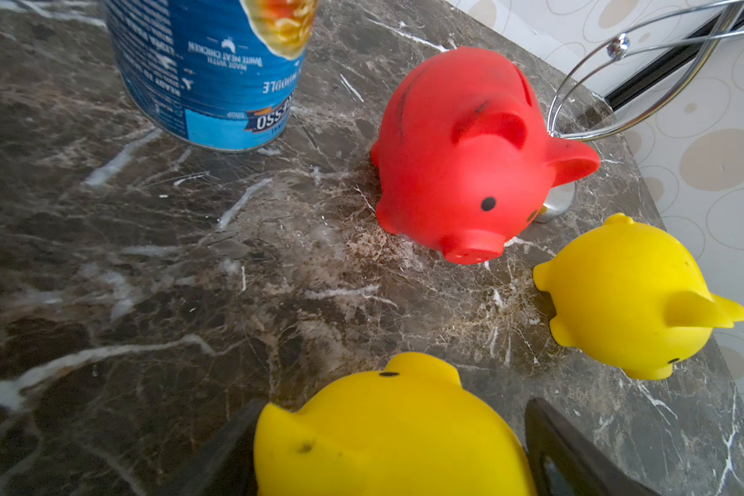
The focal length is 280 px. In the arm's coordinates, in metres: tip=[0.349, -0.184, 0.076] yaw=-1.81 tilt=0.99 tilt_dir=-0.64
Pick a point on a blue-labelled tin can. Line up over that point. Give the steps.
Blue-labelled tin can: pixel (210, 59)
Going straight down, the gripper lands at: (394, 414)
Gap right in the image ≈ -0.080 m
Gap up in the image ≈ 0.121 m
Image right, in the arm's axes = (cos(yaw), sin(yaw)) = (cos(-1.81), sin(-1.81)) = (-0.237, -0.972)
Image up, in the arm's axes = (-sin(yaw), cos(yaw)) = (0.972, -0.237)
Move = gap right × image right + gap up × image up = -0.080 × (-0.237, -0.972) + 0.121 × (0.972, -0.237) = (0.137, 0.049) m
Goal = tip + move = (0.349, -0.184) + (0.137, 0.049) = (0.486, -0.135) m
Distance to move = √(0.137² + 0.049²) = 0.145 m
Already lined up (within 0.02 m)? 0.145 ≥ 0.02, so no
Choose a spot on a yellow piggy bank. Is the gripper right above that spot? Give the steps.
Yellow piggy bank: pixel (639, 311)
Going straight down, the gripper lands at: (394, 414)
Gap right in the image ≈ 0.197 m
Gap up in the image ≈ 0.053 m
Image right, in the arm's axes = (cos(yaw), sin(yaw)) = (cos(-1.81), sin(-1.81)) = (-0.237, -0.972)
Image up, in the arm's axes = (-sin(yaw), cos(yaw)) = (0.972, -0.237)
Move = gap right × image right + gap up × image up = 0.197 × (-0.237, -0.972) + 0.053 × (0.972, -0.237) = (0.005, -0.204) m
Goal = tip + move = (0.349, -0.184) + (0.005, -0.204) = (0.354, -0.388) m
Distance to move = √(0.005² + (-0.204)²) = 0.204 m
Lined up (within 0.02 m)? 0.204 ≥ 0.02, so no
